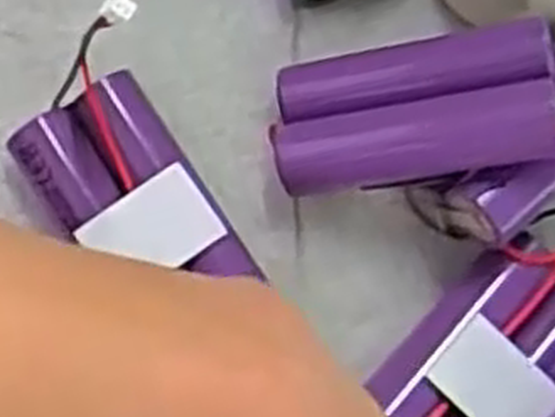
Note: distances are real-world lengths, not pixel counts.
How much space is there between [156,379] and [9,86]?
120mm

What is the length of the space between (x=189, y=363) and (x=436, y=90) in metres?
0.11

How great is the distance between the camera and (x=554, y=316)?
29.0 centimetres

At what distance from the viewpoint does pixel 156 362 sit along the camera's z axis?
0.650ft

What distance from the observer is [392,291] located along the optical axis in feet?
0.98

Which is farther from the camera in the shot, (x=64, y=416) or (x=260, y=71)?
(x=260, y=71)

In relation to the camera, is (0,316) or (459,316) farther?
(459,316)

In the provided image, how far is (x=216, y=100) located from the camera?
0.30 m

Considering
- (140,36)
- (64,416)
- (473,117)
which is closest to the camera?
(64,416)

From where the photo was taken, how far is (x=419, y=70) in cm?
28.2

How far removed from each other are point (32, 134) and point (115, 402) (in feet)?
0.32

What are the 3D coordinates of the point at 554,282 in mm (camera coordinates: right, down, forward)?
(67, 18, 290)

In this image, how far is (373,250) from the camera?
0.977 feet

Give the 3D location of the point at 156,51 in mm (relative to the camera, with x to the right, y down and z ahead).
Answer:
(-32, -41, 300)

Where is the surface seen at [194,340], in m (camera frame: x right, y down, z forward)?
(-0.014, 0.023, 0.201)

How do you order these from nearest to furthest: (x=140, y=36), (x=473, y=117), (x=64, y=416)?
1. (x=64, y=416)
2. (x=473, y=117)
3. (x=140, y=36)

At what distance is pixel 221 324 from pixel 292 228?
90 mm

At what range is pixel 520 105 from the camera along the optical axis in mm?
269

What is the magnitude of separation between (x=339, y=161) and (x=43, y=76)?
3.11 inches

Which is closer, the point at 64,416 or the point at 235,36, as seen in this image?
the point at 64,416

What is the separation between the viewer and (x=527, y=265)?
291 mm

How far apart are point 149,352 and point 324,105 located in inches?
4.16

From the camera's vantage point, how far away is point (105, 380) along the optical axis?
19.6 centimetres
